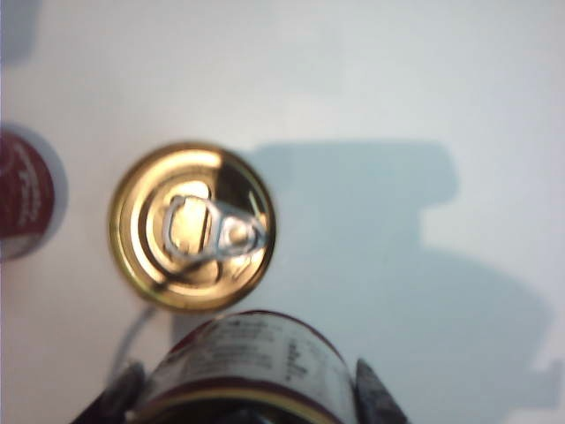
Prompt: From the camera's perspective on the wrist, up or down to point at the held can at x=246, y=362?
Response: Up.

